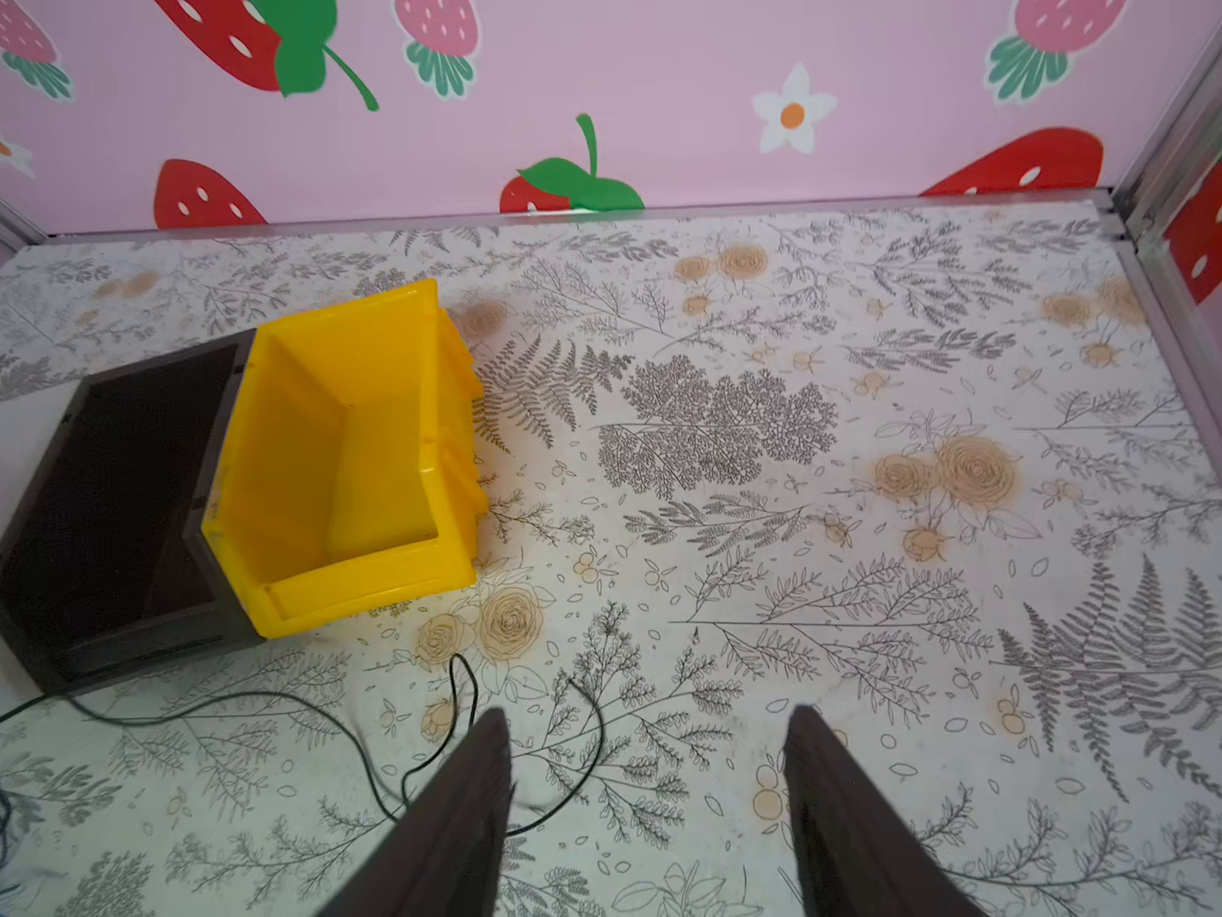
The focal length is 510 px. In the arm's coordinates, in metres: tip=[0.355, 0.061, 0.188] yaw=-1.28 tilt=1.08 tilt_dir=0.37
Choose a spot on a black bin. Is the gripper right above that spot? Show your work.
Black bin: pixel (103, 594)
Going straight down, the gripper lands at: (696, 790)
Offset right in the picture: about -0.347 m
Offset up in the picture: about 0.097 m
Picture right, in the arm's axes = (cos(yaw), sin(yaw)) = (cos(-1.28), sin(-1.28)) = (0.287, -0.958)
Picture up, in the arm's axes = (-sin(yaw), cos(yaw)) = (0.958, 0.287)
Move = offset right * picture right + offset up * picture up = -0.347 * (0.287, -0.958) + 0.097 * (0.958, 0.287) = (-0.007, 0.360) m
Goal = tip + move = (0.355, 0.061) + (-0.007, 0.360) = (0.348, 0.421) m
Distance to move = sqrt((-0.007)^2 + 0.360^2) = 0.360 m
Lined up (within 0.02 m)? 0.360 >= 0.02, so no
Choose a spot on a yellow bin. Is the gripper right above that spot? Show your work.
Yellow bin: pixel (347, 501)
Going straight down, the gripper lands at: (696, 790)
Offset right in the picture: about -0.226 m
Offset up in the picture: about 0.158 m
Picture right, in the arm's axes = (cos(yaw), sin(yaw)) = (cos(-1.28), sin(-1.28)) = (0.287, -0.958)
Picture up, in the arm's axes = (-sin(yaw), cos(yaw)) = (0.958, 0.287)
Move = offset right * picture right + offset up * picture up = -0.226 * (0.287, -0.958) + 0.158 * (0.958, 0.287) = (0.087, 0.262) m
Goal = tip + move = (0.355, 0.061) + (0.087, 0.262) = (0.442, 0.323) m
Distance to move = sqrt(0.087^2 + 0.262^2) = 0.276 m
Lined up (within 0.02 m)? 0.276 >= 0.02, so no
